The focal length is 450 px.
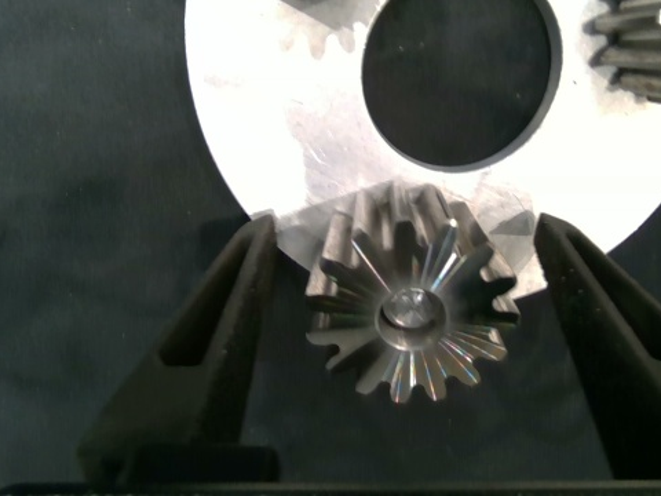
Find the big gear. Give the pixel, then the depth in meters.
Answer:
(409,316), 0.106 meters

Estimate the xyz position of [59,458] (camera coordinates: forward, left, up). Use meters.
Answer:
(0.185, 0.107, -0.084)

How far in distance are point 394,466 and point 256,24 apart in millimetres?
161

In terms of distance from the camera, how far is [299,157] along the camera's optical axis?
12.1 centimetres

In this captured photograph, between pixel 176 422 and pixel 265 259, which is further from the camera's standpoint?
pixel 265 259

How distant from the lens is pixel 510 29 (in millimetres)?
111

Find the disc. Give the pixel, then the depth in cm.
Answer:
(262, 124), 11.8 cm

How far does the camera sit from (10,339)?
163mm

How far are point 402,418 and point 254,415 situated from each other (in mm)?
56

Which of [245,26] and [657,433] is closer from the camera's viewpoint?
[657,433]

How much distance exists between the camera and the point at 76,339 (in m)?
0.161

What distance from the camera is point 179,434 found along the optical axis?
69mm

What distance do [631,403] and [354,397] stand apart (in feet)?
0.336

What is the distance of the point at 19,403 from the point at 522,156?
195mm

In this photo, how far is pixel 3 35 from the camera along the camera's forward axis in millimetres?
123

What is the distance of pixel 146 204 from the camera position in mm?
139

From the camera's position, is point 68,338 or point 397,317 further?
point 68,338

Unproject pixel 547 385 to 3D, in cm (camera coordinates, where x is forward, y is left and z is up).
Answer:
(15.5, -7.8, -5.0)

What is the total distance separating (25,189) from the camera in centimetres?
14.0
